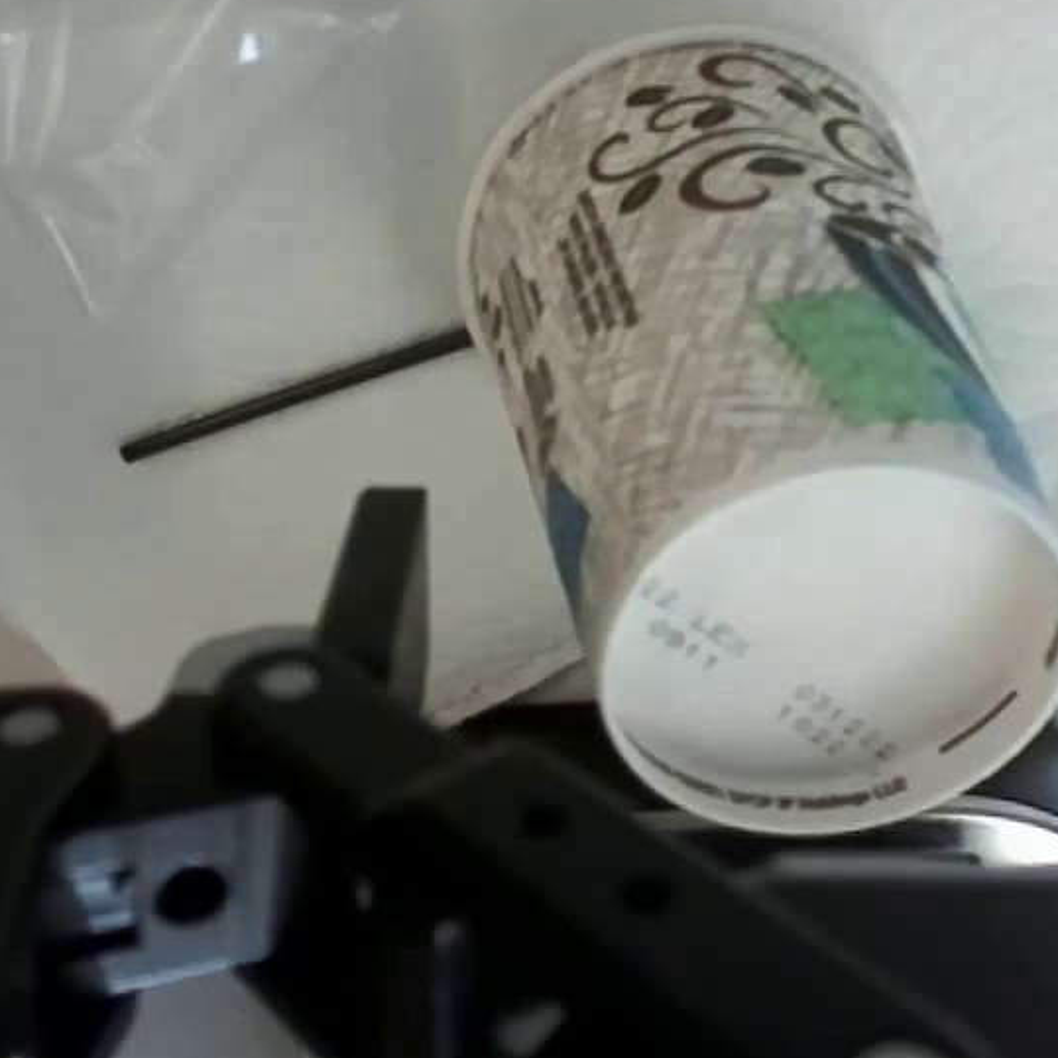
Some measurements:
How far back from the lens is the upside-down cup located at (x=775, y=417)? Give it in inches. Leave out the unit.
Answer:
7.0
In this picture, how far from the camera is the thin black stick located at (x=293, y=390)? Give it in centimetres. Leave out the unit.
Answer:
28.8
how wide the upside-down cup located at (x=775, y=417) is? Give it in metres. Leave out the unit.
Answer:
0.064
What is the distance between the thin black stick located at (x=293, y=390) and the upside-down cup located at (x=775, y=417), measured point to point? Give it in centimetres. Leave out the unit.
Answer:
13.5
